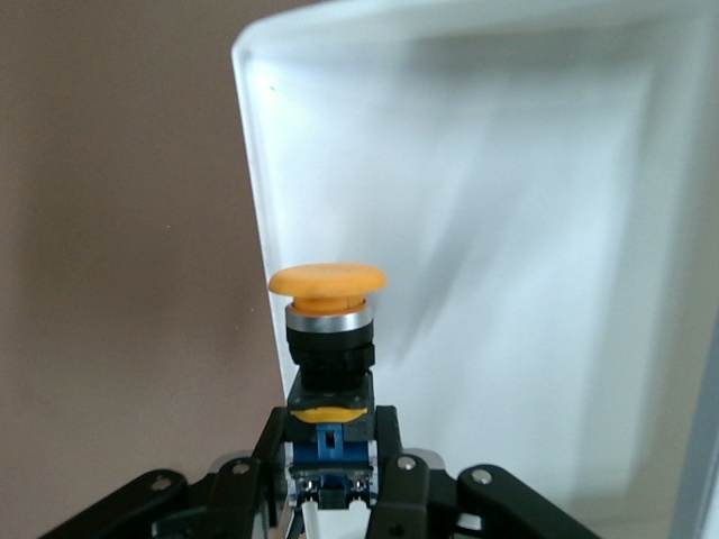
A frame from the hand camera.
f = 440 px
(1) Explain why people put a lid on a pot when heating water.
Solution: A lid traps heat and steam, so the water boils faster.
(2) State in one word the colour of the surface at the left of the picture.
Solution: Brown
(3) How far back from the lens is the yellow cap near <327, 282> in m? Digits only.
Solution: 0.139
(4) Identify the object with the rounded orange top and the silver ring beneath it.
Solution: It is a mushroom-style push-button switch.
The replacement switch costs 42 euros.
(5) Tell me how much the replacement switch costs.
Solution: The replacement switch costs 42 euros.
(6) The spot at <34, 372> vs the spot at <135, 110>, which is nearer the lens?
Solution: spot at <135, 110>
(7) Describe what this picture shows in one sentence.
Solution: A black robot gripper holds a push-button switch with an orange mushroom-shaped top, with an empty white tray on a brown surface behind it.
